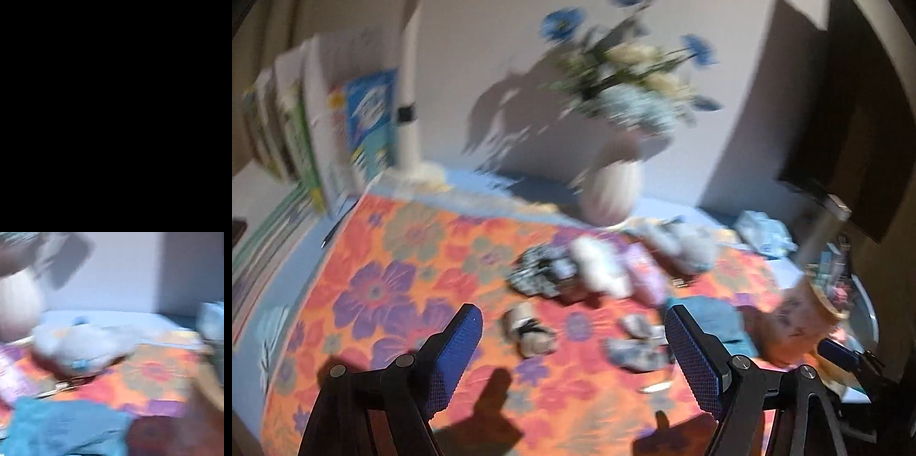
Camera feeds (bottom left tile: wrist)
sensor-to-point at (3, 248) distance: 0.319 meters
the grey-blue soft toy @ (76, 347) camera depth: 0.305 meters
distance from camera to the point at (128, 239): 0.454 meters
farther from viewpoint the teal cloth @ (68, 440) vs the pink packet @ (4, 372): the pink packet
the point at (142, 396) camera depth: 0.313 meters
the point at (13, 365) camera depth: 0.299 meters
